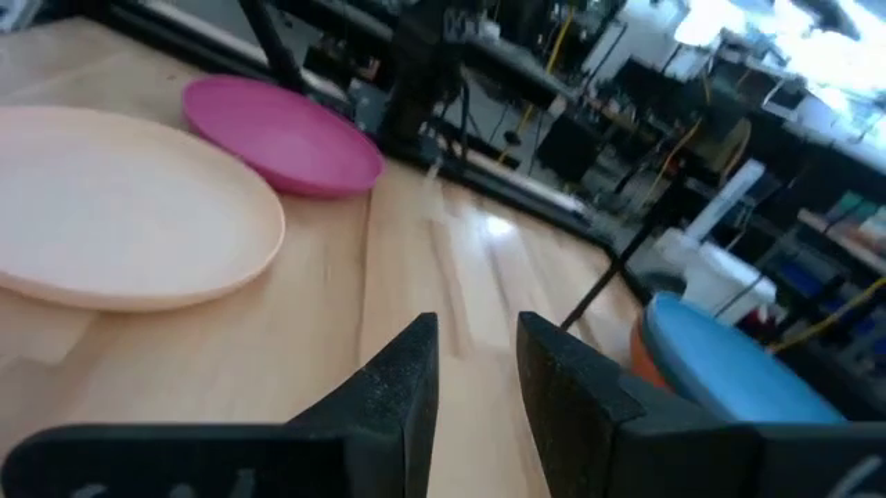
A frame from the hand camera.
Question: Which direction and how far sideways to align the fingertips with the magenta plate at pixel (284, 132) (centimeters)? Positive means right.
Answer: -17.5

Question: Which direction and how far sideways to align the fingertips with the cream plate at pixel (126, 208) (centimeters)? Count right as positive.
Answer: -20.8

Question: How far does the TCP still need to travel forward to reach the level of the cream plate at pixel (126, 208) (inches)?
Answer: 6.8

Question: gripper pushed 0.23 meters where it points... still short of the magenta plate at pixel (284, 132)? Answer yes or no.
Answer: yes

